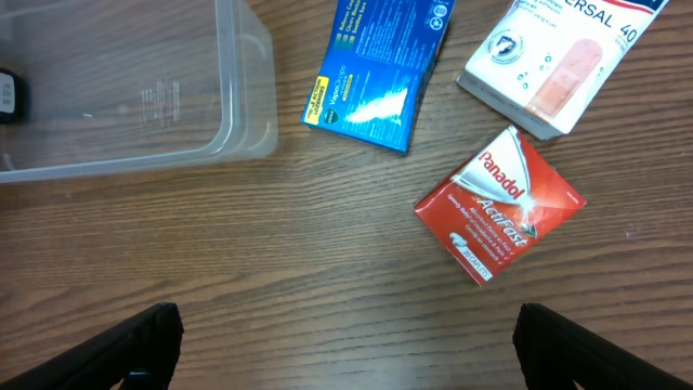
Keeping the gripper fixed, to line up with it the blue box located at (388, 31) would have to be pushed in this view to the left.
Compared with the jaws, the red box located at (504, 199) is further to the right in the image.
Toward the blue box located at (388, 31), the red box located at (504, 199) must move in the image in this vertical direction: up.
